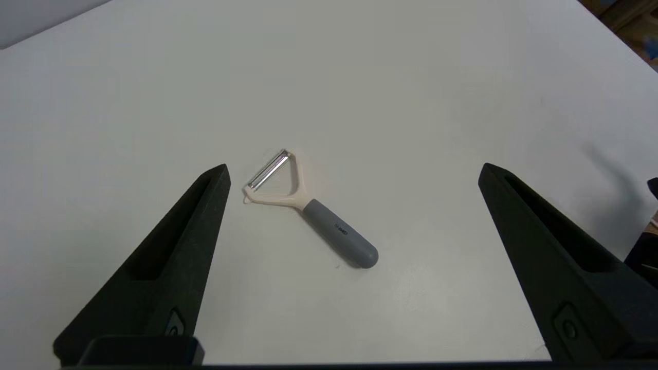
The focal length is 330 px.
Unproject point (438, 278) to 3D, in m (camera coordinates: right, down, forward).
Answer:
(0.104, 0.089, 0.329)

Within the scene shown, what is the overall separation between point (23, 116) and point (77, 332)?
14.73 inches

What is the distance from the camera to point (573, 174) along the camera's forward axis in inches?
15.42

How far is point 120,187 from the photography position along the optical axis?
1.026 ft

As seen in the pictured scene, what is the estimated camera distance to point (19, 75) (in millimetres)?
330

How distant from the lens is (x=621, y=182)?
39.8cm

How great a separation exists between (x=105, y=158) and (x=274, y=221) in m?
0.176

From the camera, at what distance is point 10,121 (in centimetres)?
31.6

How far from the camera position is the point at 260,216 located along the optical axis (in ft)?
1.064

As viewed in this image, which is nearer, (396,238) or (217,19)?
(396,238)

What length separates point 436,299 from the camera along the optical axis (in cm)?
32.2

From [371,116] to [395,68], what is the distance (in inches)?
3.05

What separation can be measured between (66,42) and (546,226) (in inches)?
18.04

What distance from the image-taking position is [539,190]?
1.242 feet

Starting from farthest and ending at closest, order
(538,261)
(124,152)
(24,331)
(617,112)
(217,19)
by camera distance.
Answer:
(617,112)
(217,19)
(124,152)
(24,331)
(538,261)

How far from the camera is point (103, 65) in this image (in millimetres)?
347

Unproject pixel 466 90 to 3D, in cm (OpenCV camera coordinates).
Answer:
(16.4, -12.3, 41.0)

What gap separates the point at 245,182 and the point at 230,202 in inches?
0.97

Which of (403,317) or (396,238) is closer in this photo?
(403,317)

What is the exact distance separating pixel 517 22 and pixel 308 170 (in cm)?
37.5

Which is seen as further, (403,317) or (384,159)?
(384,159)

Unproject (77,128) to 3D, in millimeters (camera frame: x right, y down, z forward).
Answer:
(-252, -60, 323)

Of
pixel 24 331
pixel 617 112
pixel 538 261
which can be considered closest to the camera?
pixel 538 261
